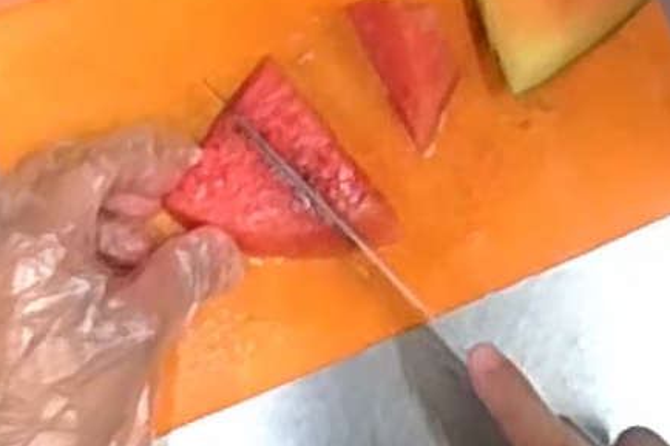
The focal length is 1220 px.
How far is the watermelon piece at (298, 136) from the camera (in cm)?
45.0
